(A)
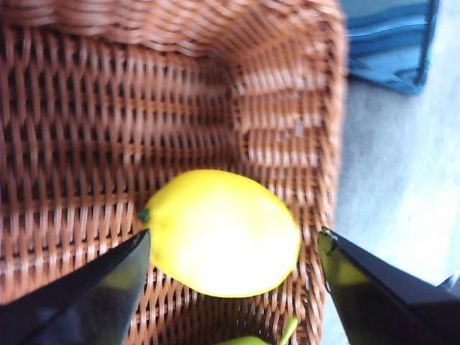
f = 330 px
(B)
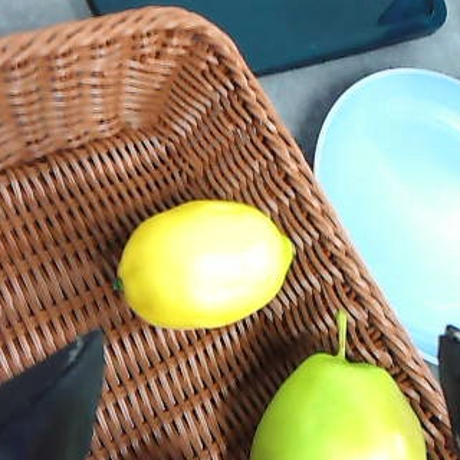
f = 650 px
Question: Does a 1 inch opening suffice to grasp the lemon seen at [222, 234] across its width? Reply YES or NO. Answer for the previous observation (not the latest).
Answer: NO

